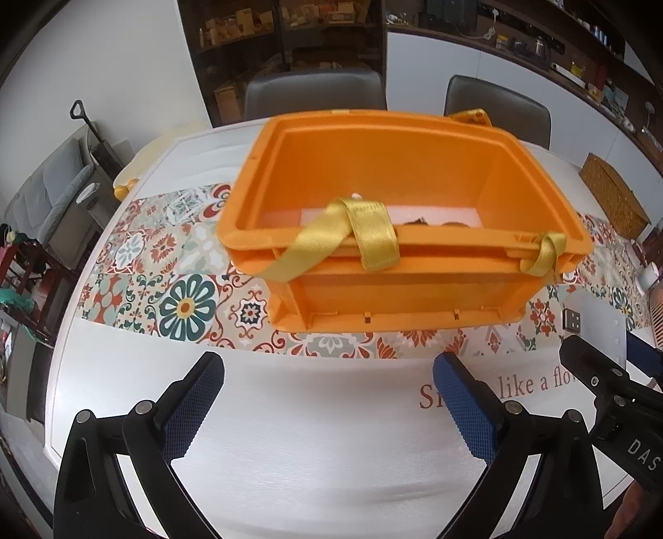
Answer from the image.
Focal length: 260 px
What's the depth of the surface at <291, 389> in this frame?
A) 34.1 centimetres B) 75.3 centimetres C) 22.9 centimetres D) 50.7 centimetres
C
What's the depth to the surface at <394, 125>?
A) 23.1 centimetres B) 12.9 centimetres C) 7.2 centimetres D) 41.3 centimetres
A
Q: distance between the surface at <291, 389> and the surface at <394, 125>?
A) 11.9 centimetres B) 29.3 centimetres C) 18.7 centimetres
B
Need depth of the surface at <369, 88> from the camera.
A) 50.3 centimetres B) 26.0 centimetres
A
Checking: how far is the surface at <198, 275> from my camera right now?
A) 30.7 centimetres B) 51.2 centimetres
A
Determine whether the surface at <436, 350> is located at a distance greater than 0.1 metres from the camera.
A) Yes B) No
A
